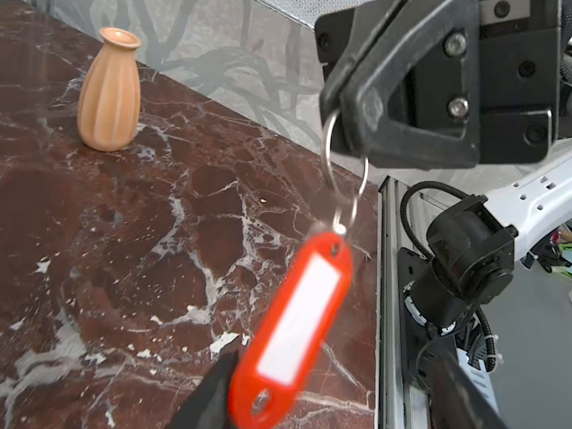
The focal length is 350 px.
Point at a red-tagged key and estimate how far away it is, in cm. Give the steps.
Pixel: (276, 364)
Endpoints: (264, 318), (319, 347)
Size in the image = √((319 − 264)² + (347 − 318)²) = 62 px
Real size ≈ 1.4 cm
Depth = focal length × real size ÷ size in the image = 350 × 1.4 ÷ 62 = 7.9 cm
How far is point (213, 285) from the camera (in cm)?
34.7
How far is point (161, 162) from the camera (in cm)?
45.0
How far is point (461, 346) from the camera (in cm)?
43.4
